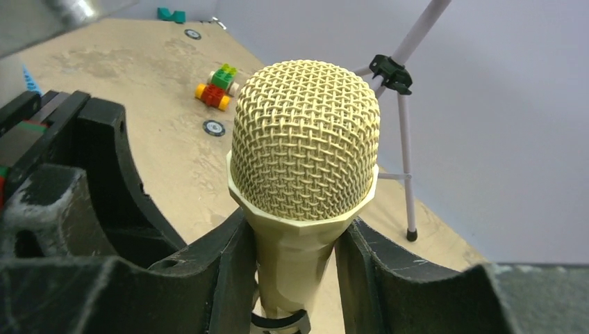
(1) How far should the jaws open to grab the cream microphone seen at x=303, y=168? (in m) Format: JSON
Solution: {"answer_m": 0.043}
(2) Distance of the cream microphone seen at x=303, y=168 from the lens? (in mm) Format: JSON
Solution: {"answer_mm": 75}
